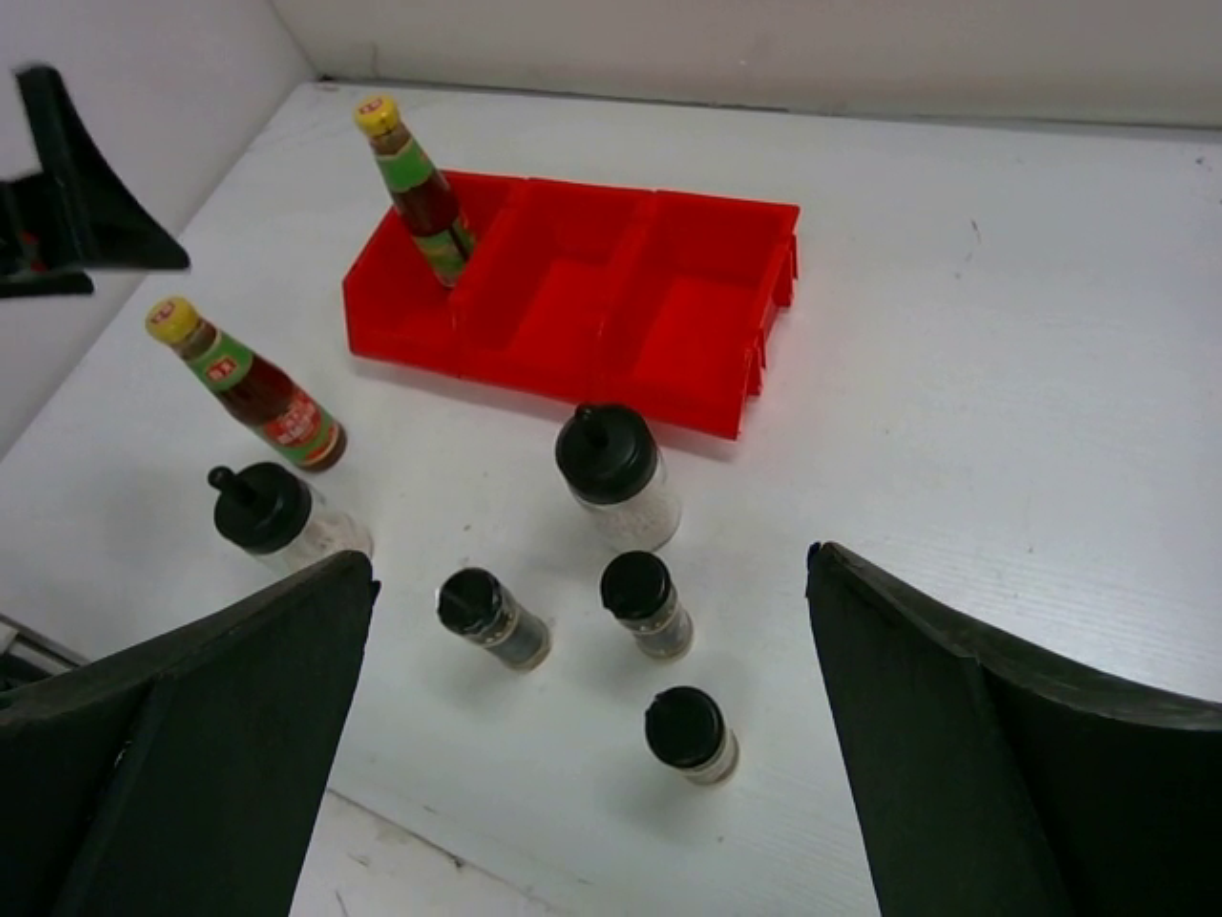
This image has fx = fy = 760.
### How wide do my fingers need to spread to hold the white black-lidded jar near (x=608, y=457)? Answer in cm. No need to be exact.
6 centimeters

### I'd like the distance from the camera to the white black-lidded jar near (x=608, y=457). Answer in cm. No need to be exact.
46 centimeters

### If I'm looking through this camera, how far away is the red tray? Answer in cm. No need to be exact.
59 centimeters

